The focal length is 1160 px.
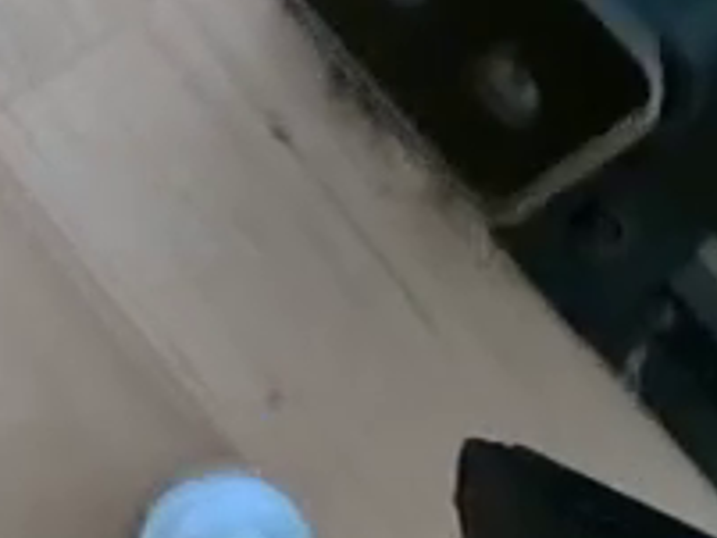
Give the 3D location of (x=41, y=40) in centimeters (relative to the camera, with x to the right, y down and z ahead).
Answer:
(-4.3, -3.1, 15.2)

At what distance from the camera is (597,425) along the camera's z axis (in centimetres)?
15.8

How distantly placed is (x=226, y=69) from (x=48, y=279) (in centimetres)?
3.8

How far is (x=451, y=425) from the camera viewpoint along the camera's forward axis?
153 mm

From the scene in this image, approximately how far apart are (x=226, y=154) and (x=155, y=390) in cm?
3.3

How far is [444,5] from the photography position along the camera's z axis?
0.128 m

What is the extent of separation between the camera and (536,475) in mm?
102

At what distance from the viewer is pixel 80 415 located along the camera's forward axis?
0.469 ft

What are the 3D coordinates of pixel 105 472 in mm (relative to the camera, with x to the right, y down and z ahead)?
(-32, 26, 142)

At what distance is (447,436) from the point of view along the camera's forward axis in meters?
0.153

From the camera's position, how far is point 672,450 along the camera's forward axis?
6.27 inches

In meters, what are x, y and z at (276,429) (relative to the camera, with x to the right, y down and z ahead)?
(-0.011, 0.020, 0.148)

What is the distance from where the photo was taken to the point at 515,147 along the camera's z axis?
0.136 metres

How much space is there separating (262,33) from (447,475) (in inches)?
2.50

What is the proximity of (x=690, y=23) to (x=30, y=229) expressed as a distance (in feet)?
0.266

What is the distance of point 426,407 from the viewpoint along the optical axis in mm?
153
